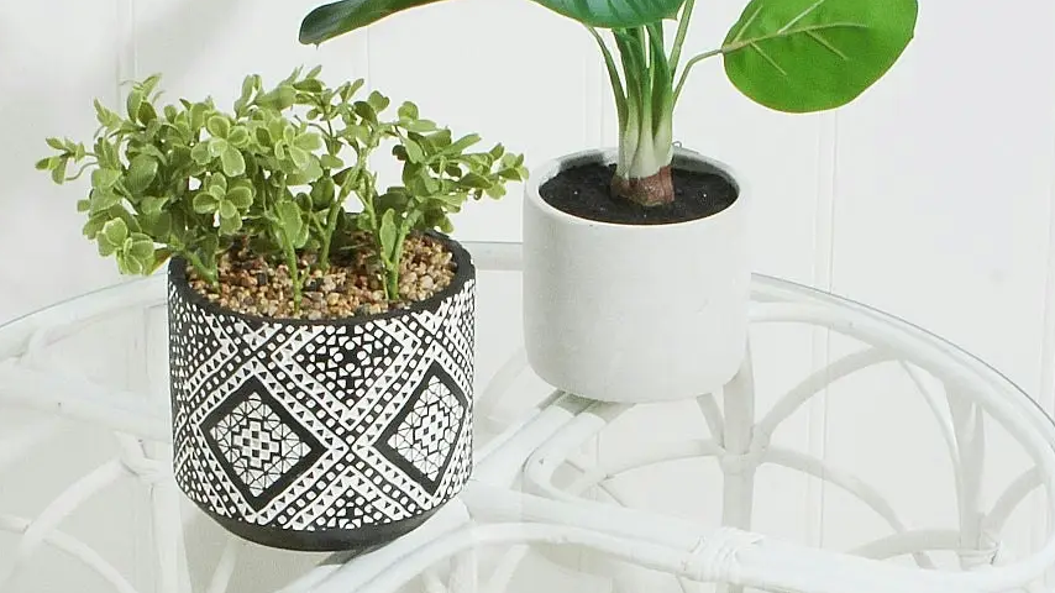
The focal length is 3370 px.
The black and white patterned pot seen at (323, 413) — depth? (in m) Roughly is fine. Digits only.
1.7
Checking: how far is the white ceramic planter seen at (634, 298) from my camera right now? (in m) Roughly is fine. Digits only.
1.9
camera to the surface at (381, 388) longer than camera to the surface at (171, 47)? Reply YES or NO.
NO.
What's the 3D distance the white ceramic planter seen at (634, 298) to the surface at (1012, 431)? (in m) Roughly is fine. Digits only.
0.2
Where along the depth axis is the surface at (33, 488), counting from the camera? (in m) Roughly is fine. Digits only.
1.9
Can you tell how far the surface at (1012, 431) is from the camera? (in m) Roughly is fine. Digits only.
1.9
